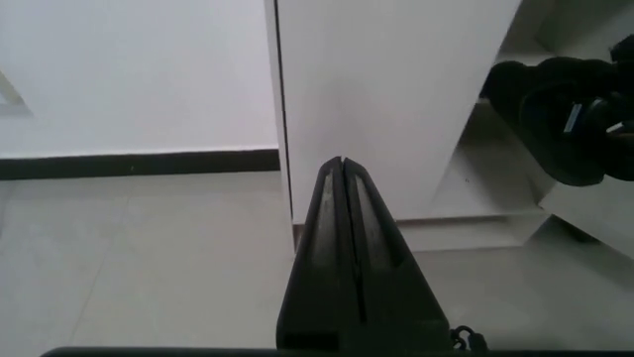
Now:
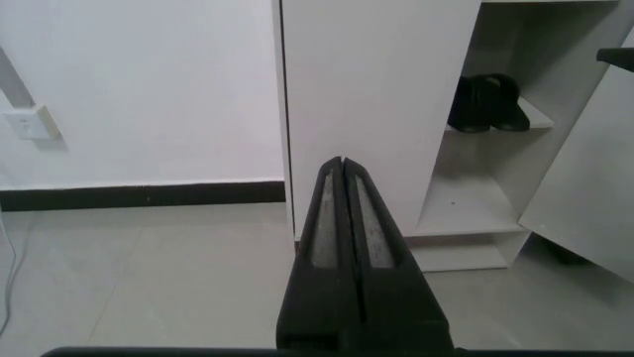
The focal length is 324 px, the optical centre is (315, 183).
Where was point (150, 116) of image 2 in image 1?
[123, 77]
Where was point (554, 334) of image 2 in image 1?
[563, 318]
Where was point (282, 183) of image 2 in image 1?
[277, 153]
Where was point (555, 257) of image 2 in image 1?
[570, 235]
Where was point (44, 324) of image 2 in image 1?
[27, 308]
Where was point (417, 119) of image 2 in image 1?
[444, 95]
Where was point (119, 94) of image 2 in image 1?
[83, 51]
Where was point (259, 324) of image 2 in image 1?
[256, 308]
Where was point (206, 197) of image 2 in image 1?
[195, 167]
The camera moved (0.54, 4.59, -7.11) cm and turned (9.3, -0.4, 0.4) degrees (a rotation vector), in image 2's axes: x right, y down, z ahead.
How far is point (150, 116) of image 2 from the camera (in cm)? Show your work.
In image 1: (123, 77)
Lens distortion: small
With the camera's turn undone = (123, 77) rotated by (-9.3, 0.4, -0.4) degrees = (133, 134)
Disparity in y = 134 - 116 = 18 px
Pixels from centre = 134 - 183 = -49 px
Depth = (focal length · move down - pixels from centre · move ahead) / disparity = (324 · 4.59 - (-49) · (-7.11)) / 18 = (1487.16 - 348.39) / 18 = 1138.77 / 18 = 63.3 cm
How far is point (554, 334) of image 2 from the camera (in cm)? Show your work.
In image 1: (563, 318)
Lens distortion: small
With the camera's turn undone = (563, 318) rotated by (-9.3, 0.4, -0.4) degrees = (590, 384)
Disparity in y = 384 - 334 = 50 px
Pixels from centre = 384 - 183 = 201 px
Depth = (focal length · move down - pixels from centre · move ahead) / disparity = (324 · 4.59 - 201 · (-7.11)) / 50 = (1487.16 - (-1429.11)) / 50 = 2916.27 / 50 = 58.3 cm
